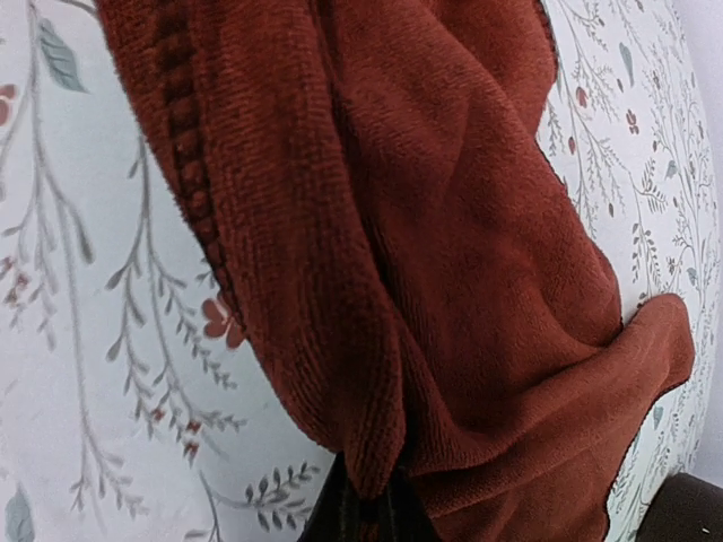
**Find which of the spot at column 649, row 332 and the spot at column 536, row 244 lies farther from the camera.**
the spot at column 649, row 332

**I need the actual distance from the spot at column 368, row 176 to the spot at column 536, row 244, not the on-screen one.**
approximately 65 mm

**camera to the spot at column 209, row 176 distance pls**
approximately 85 mm

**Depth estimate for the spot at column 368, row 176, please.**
approximately 100 mm

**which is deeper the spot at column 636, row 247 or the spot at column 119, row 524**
the spot at column 636, row 247

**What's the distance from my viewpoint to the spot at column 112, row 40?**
approximately 73 mm

